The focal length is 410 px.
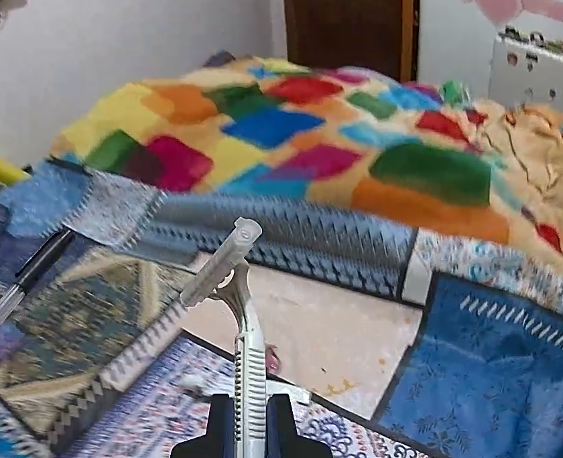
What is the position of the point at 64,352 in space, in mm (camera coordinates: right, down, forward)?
(-212, 114, 350)

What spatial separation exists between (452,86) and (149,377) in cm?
100.5

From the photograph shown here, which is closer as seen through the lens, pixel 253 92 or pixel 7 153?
pixel 253 92

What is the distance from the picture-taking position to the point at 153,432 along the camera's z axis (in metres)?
0.280

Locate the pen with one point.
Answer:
[21,292]

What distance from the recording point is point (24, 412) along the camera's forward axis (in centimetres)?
28.9

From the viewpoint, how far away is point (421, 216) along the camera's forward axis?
0.441m

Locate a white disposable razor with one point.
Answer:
(248,373)

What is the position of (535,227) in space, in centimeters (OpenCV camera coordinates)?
(32.7, -1.7, 46.3)

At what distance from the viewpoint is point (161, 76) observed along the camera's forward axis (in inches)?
70.32

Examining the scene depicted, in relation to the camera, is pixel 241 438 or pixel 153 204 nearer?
pixel 241 438

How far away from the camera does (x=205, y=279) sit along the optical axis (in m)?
0.144

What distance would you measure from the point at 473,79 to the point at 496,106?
886 millimetres

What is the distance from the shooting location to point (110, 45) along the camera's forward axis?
1455mm

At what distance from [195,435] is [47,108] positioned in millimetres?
1366

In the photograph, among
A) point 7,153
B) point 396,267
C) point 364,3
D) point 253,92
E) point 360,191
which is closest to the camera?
point 396,267

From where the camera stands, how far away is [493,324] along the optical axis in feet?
1.201

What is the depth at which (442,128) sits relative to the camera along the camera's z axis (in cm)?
78.0

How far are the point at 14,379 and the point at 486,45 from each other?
2.049 meters
